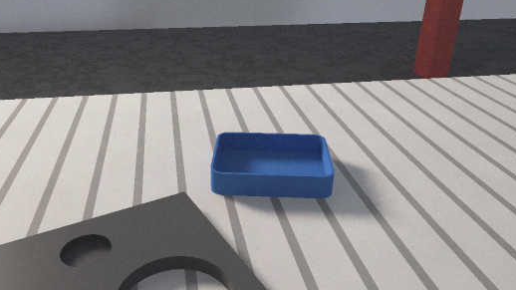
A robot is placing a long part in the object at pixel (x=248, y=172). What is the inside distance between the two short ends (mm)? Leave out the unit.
73
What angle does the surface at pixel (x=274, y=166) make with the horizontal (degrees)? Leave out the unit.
0
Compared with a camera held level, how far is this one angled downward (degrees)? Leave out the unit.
27
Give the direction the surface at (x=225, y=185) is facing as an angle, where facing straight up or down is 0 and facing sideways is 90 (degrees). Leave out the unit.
90
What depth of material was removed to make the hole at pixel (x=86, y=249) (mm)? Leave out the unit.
5
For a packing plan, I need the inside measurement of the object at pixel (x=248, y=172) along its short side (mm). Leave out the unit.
56
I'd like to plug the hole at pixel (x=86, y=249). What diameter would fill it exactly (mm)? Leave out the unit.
24
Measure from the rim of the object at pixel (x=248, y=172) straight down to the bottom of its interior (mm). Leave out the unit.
14
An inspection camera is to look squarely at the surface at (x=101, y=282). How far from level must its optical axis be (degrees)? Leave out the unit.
90
